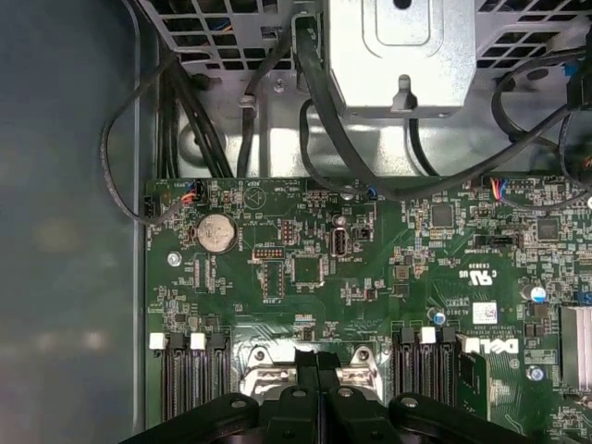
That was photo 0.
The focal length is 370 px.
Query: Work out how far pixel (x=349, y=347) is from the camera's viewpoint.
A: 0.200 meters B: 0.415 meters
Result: A: 0.200 meters
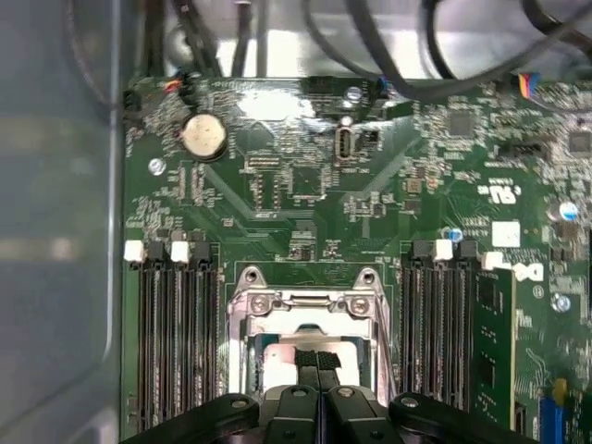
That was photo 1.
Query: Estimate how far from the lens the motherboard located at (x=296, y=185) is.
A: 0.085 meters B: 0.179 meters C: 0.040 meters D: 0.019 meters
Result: B: 0.179 meters
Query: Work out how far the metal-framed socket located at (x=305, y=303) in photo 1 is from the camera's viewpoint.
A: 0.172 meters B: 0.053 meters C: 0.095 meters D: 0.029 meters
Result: A: 0.172 meters
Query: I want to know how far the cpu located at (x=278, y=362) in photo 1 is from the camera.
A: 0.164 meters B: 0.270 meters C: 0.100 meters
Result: A: 0.164 meters
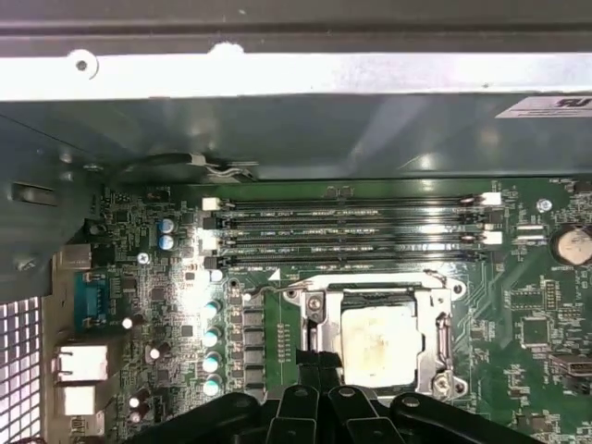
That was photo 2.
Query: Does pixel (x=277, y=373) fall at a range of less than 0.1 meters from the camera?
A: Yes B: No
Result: B: No
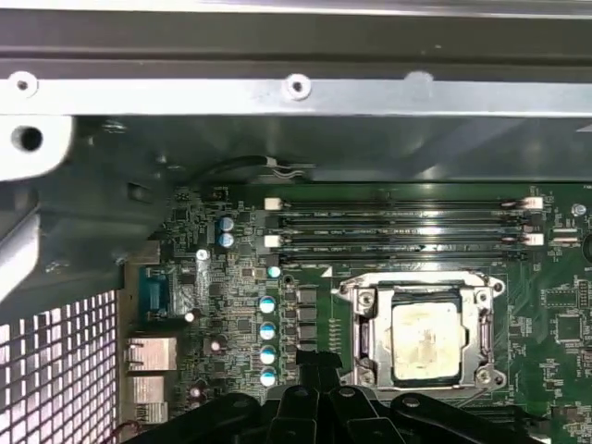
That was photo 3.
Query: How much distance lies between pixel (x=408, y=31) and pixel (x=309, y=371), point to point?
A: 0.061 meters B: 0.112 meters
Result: B: 0.112 meters
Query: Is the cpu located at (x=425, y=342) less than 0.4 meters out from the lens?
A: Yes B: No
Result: A: Yes
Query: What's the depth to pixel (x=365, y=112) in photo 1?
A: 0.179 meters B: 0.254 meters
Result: A: 0.179 meters
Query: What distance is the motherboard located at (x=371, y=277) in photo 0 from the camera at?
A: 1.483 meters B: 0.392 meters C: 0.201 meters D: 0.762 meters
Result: C: 0.201 meters
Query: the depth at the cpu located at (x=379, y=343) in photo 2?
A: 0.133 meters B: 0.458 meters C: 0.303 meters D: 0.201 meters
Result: D: 0.201 meters
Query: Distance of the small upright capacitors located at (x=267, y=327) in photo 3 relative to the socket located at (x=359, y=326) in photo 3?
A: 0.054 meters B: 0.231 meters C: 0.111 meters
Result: A: 0.054 meters
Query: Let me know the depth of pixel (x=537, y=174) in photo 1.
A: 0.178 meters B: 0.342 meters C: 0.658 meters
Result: A: 0.178 meters
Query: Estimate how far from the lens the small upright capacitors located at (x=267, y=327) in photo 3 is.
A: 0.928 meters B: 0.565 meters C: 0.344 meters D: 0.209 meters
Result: D: 0.209 meters
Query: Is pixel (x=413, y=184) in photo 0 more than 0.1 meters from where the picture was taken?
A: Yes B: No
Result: A: Yes
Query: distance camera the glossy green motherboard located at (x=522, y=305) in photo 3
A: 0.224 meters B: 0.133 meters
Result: A: 0.224 meters
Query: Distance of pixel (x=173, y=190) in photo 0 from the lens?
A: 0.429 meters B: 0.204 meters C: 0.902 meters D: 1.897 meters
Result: B: 0.204 meters
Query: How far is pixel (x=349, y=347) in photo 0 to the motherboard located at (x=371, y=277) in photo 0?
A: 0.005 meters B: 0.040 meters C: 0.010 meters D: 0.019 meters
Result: B: 0.040 meters
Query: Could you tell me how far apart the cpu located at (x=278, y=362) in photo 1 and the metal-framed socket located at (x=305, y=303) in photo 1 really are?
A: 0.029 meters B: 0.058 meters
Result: A: 0.029 meters
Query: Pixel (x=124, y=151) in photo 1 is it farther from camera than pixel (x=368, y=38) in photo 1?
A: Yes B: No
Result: A: Yes
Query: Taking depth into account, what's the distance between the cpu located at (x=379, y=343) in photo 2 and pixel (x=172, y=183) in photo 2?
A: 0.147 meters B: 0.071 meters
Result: A: 0.147 meters
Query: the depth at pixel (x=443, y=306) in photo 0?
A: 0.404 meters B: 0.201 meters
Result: B: 0.201 meters
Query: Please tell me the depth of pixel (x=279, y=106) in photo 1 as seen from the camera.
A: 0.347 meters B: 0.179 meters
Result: B: 0.179 meters
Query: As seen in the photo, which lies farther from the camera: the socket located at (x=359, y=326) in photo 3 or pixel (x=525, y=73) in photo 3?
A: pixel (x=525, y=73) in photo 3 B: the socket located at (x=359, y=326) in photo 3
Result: B: the socket located at (x=359, y=326) in photo 3
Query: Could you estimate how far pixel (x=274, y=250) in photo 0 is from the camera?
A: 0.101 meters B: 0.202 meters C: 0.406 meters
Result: B: 0.202 meters
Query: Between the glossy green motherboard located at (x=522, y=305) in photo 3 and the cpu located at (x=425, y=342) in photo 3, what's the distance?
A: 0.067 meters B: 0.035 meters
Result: A: 0.067 meters
